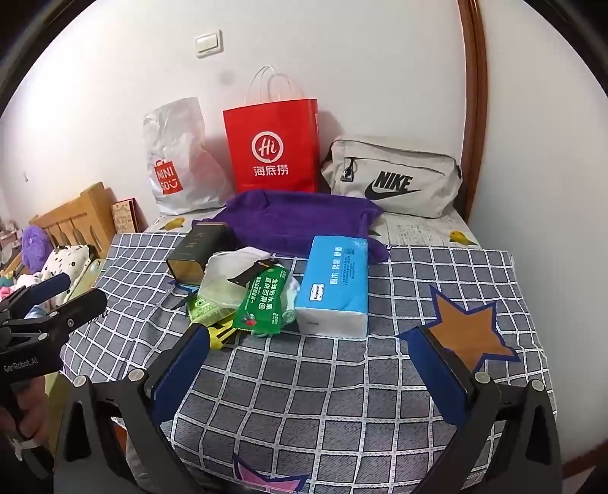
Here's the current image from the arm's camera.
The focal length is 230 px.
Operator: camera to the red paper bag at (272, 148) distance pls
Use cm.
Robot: 54.5 cm
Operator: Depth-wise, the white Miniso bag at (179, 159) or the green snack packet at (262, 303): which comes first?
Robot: the green snack packet
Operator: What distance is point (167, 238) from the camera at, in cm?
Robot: 48.9 cm
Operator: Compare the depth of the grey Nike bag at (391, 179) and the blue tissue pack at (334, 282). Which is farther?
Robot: the grey Nike bag
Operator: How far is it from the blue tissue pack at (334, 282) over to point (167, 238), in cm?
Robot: 43.0 cm
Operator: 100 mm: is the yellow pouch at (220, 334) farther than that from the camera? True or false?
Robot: true
